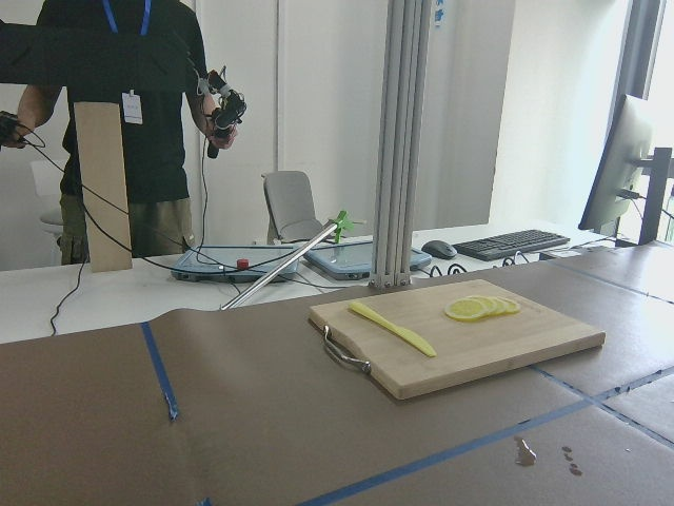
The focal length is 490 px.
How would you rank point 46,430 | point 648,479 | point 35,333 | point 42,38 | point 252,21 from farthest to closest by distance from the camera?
point 252,21 > point 42,38 > point 35,333 > point 46,430 > point 648,479

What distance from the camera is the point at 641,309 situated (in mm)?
778

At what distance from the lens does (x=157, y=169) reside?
5.069 feet

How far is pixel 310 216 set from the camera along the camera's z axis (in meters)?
2.389

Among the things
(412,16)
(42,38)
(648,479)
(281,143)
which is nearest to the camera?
(648,479)

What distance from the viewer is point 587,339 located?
63.2cm

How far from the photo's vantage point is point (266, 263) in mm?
1182

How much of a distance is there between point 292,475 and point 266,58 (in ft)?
8.053

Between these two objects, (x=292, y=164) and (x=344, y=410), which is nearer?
(x=344, y=410)

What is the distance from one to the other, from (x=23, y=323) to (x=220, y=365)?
1.836 feet

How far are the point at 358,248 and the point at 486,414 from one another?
0.895 m

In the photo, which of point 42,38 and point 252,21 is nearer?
point 42,38

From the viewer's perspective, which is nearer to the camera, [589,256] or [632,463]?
[632,463]

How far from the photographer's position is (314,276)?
1.190 metres

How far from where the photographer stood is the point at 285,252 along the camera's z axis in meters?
1.281

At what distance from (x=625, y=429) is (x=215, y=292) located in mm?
823

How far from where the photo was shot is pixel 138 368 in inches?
21.83

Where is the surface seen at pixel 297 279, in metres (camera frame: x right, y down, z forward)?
(-0.096, 0.058, 1.179)

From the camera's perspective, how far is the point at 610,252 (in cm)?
111.0

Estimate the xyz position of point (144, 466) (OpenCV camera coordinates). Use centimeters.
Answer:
(-15.9, 17.4, 40.4)

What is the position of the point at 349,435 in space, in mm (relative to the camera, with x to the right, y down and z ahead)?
(11, 166, 451)

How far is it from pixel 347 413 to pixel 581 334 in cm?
34.8

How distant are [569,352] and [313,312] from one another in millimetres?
337
